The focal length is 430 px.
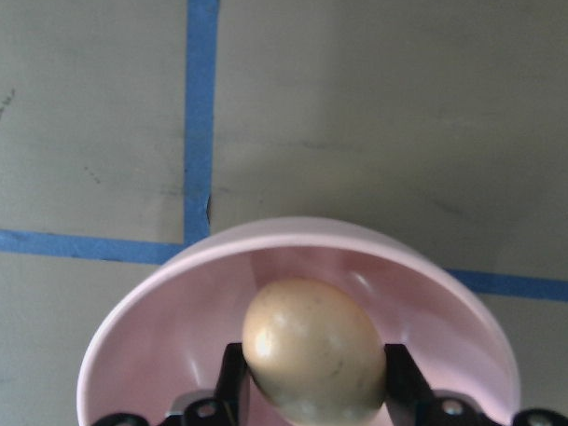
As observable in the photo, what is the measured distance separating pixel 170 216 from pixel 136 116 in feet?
0.13

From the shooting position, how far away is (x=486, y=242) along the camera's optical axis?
17.1cm

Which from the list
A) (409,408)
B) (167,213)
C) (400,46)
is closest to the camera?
(409,408)

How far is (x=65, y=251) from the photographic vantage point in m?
0.17

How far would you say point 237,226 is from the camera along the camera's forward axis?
150mm

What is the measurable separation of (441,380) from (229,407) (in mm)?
84

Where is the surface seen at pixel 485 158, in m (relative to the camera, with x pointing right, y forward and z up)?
(0.074, 0.158, 0.020)

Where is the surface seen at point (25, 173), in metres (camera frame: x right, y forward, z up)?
(-0.096, 0.160, 0.015)

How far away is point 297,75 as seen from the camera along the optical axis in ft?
0.48

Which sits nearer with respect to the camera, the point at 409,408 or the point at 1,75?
the point at 409,408

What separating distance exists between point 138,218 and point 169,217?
0.01 metres

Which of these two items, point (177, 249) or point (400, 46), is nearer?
point (400, 46)

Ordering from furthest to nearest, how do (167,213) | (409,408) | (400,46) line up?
(167,213), (400,46), (409,408)

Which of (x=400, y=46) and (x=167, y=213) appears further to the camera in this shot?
(x=167, y=213)

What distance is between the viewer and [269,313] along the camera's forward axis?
0.14 meters

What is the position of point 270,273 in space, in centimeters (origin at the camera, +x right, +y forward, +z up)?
(-0.5, 16.7, -2.3)

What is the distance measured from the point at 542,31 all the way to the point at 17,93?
18.0 centimetres

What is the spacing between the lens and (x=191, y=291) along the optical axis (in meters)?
0.16

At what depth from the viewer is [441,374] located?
15.7 cm

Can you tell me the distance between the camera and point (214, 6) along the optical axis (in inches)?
5.48

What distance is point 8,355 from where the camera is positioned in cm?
19.3

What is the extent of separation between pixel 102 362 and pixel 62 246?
0.206ft

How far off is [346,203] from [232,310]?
0.06 metres
